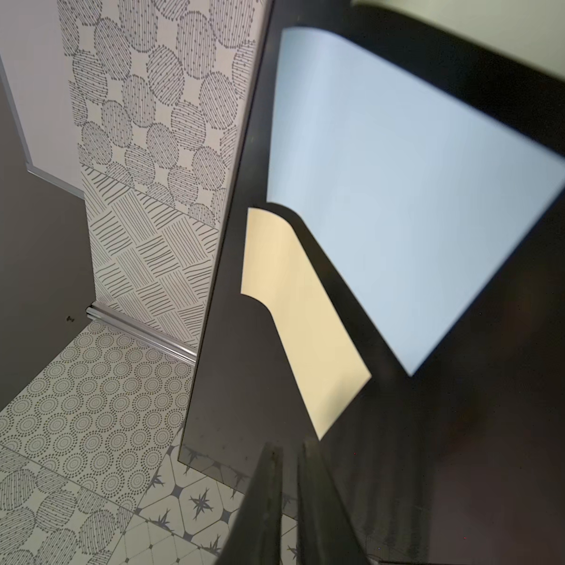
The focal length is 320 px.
In tool coordinates, the vertical delta from the gripper's pointing axis to the yellow sticky note at pixel (302, 318) is 0.7in up.
The fingertips would draw level with the yellow sticky note at pixel (302, 318) after a forward move of 1.8in.
In the left-right direction, the yellow sticky note at pixel (302, 318) is displaced from the claw by 0.2in to the right.
